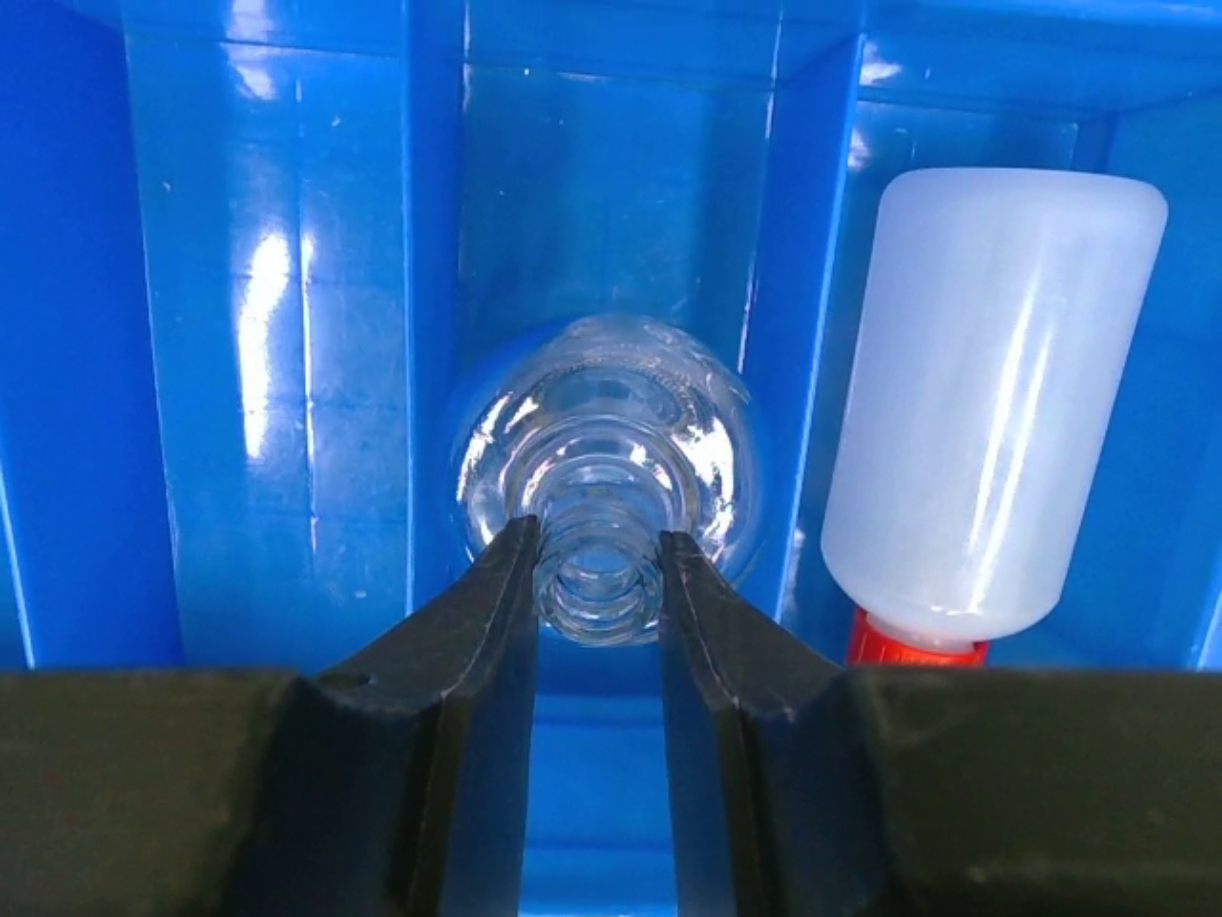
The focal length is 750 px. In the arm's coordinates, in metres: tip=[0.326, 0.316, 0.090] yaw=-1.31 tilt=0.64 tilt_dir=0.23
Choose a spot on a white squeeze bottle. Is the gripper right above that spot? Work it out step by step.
White squeeze bottle: pixel (1007, 281)
Going straight down, the gripper lands at: (599, 548)
Gap right in the picture ≈ 0.085 m
Gap up in the picture ≈ 0.053 m
Picture right, in the arm's axes = (cos(yaw), sin(yaw)) = (cos(-1.31), sin(-1.31)) = (0.258, -0.966)
Picture up, in the arm's axes = (-sin(yaw), cos(yaw)) = (0.966, 0.258)
Move = gap right × picture right + gap up × picture up = 0.085 × (0.258, -0.966) + 0.053 × (0.966, 0.258) = (0.073, -0.068) m
Goal = tip + move = (0.326, 0.316) + (0.073, -0.068) = (0.399, 0.248) m
Length of the move = √(0.073² + (-0.068)²) = 0.100 m
Lined up (within 0.02 m)? 0.100 ≥ 0.02, so no
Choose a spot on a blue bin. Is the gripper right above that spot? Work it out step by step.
Blue bin: pixel (287, 214)
Going straight down, the gripper lands at: (599, 548)
Gap right in the picture ≈ -0.082 m
Gap up in the picture ≈ 0.068 m
Picture right, in the arm's axes = (cos(yaw), sin(yaw)) = (cos(-1.31), sin(-1.31)) = (0.258, -0.966)
Picture up, in the arm's axes = (-sin(yaw), cos(yaw)) = (0.966, 0.258)
Move = gap right × picture right + gap up × picture up = -0.082 × (0.258, -0.966) + 0.068 × (0.966, 0.258) = (0.045, 0.097) m
Goal = tip + move = (0.326, 0.316) + (0.045, 0.097) = (0.371, 0.413) m
Length of the move = √(0.045² + 0.097²) = 0.107 m
Lined up (within 0.02 m)? 0.107 ≥ 0.02, so no
